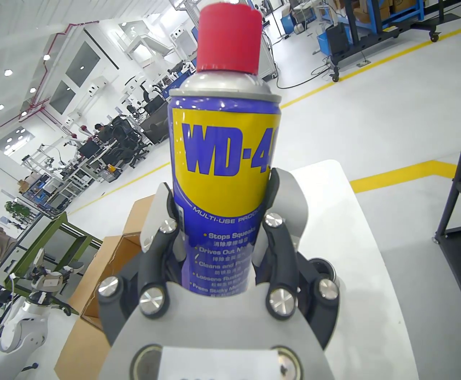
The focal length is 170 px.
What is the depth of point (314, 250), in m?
0.367
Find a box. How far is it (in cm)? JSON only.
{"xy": [85, 350], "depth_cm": 31.7}
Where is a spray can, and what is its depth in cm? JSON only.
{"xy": [223, 114], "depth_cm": 7.1}
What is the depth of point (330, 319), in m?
0.058
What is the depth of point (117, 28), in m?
4.752
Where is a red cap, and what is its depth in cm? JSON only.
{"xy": [229, 29], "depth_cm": 7.1}
